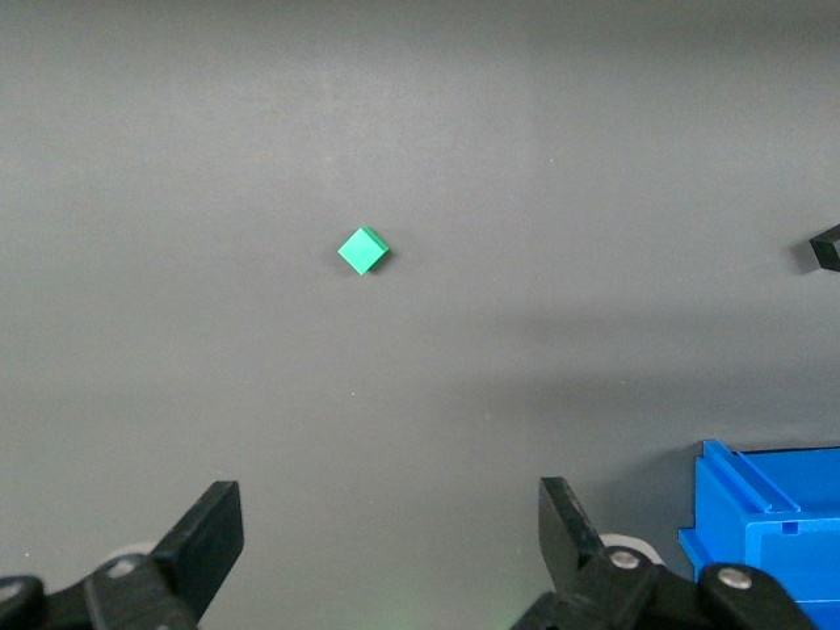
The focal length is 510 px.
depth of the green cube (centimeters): 52.5
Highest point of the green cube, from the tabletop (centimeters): 3.3
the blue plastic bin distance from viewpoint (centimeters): 44.6
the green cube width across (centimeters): 4.1
